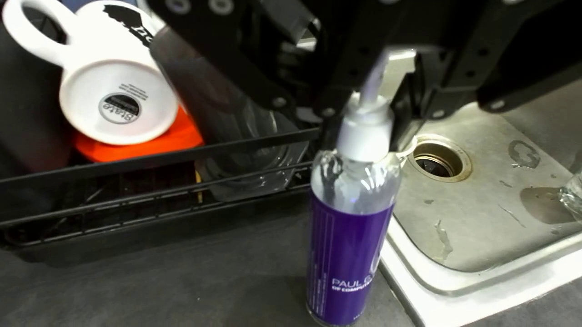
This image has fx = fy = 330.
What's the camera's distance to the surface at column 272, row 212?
0.307 meters.
